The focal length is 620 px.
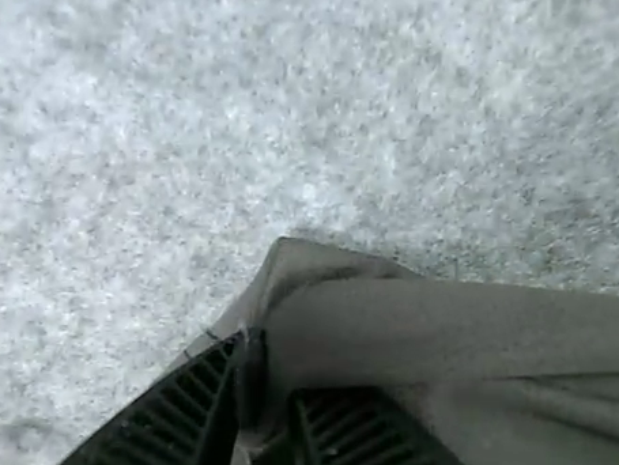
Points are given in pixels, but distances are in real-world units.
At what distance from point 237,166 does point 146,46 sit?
0.097 ft

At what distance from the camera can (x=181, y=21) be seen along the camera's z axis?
0.12 metres

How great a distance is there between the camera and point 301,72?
4.94 inches

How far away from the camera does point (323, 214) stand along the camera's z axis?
134 millimetres

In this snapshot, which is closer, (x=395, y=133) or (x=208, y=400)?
(x=208, y=400)

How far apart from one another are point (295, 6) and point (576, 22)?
0.06 metres

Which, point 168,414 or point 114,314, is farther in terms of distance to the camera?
point 114,314

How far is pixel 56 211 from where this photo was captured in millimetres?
134

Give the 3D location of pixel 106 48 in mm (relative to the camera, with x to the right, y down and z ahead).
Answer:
(-41, -37, 124)

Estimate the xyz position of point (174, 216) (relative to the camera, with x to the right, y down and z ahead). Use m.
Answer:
(-0.029, -0.003, 0.134)

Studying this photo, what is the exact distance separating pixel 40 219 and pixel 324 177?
0.06 meters

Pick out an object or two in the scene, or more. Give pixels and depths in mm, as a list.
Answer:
- olive shirt (524, 365): 122 mm

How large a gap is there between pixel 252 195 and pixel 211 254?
1.7cm

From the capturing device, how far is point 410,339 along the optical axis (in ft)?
0.39

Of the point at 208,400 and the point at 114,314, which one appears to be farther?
the point at 114,314

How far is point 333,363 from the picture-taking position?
0.12 m

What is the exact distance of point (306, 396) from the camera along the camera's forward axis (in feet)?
0.37

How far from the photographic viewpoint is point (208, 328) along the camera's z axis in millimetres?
142
